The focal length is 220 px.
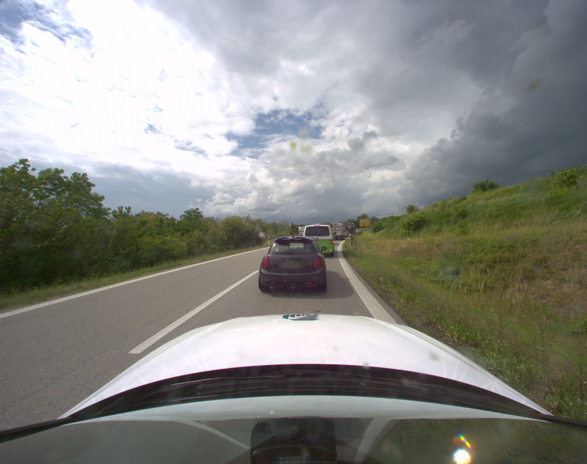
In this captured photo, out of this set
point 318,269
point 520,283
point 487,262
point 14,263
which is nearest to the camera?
point 318,269

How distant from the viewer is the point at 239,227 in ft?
91.6

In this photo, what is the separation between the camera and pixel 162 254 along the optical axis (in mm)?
16366

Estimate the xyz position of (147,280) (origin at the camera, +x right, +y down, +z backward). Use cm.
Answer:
(-510, 166, -747)

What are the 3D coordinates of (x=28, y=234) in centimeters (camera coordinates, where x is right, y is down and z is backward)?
(-1062, 14, -868)

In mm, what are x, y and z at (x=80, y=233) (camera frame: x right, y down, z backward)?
(-10394, 134, -10502)

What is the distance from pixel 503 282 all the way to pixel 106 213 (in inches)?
994

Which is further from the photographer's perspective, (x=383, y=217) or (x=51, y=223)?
(x=383, y=217)

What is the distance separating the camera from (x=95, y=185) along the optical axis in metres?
17.5

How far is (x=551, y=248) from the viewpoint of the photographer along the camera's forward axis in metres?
6.07

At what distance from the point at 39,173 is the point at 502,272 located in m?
27.2

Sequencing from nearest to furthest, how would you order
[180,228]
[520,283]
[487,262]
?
[520,283]
[487,262]
[180,228]

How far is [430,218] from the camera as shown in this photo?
23.6 m

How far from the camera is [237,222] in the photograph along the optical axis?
96.7 feet

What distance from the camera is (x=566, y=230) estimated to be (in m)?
6.77

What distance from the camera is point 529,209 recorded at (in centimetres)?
1335

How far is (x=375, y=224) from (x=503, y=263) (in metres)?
64.9

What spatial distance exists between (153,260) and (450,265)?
1704 centimetres

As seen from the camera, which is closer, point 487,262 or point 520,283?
point 520,283

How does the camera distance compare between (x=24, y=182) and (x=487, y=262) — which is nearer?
(x=487, y=262)

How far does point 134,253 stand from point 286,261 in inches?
531

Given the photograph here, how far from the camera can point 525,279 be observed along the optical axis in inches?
233

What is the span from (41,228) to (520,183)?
37636mm
